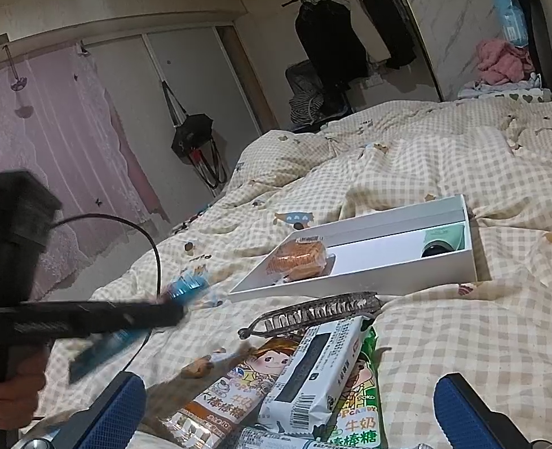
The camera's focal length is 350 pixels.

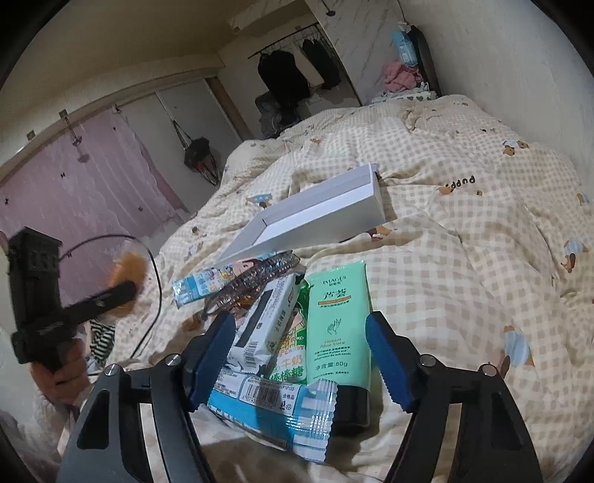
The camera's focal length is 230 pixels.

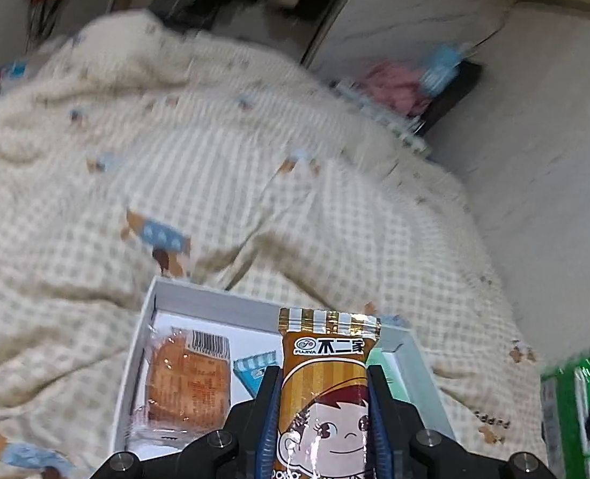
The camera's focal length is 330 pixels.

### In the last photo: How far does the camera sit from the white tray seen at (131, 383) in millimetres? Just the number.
188

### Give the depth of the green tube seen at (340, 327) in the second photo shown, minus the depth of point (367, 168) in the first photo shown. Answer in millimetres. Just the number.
-401

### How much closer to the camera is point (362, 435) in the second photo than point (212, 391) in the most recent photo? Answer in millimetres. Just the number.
110

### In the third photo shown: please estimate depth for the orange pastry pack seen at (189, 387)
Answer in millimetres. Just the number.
190

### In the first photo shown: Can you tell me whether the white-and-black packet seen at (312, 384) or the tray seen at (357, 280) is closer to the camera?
white-and-black packet

